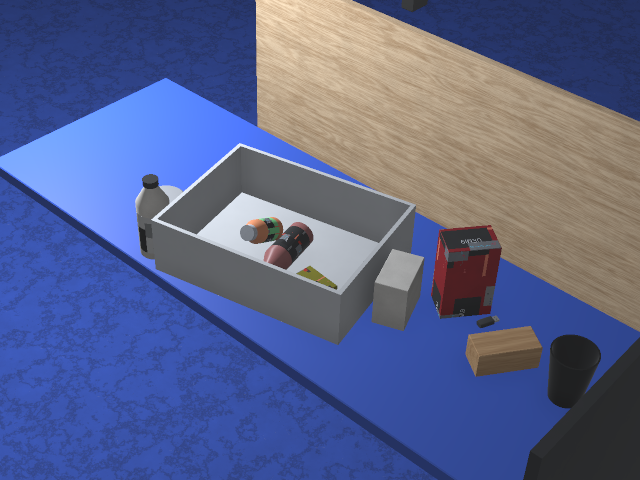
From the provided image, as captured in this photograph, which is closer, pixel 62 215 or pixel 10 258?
pixel 62 215

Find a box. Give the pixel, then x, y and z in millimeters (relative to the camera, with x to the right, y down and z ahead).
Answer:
(397,289), at (136, 87, 1824)

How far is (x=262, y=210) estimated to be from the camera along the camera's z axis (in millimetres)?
2143

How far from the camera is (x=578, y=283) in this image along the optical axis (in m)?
2.386

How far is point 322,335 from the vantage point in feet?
6.084

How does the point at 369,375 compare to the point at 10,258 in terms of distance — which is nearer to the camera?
the point at 369,375

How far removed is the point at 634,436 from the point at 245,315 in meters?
0.730

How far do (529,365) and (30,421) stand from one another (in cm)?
131.5

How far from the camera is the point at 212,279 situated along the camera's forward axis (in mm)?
1925

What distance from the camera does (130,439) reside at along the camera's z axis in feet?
8.201

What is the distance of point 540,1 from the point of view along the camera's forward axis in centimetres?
440.1

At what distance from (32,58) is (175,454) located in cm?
201.4

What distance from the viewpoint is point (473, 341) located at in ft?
5.878

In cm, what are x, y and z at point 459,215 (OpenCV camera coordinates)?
(34.2, -6.0, 254.9)

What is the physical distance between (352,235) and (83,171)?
61.1cm

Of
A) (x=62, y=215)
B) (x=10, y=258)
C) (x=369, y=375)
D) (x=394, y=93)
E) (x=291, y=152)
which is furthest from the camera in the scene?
(x=10, y=258)

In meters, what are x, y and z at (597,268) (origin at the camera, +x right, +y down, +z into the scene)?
(0.622, 0.064, 2.327)

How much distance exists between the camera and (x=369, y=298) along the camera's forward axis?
1.917m
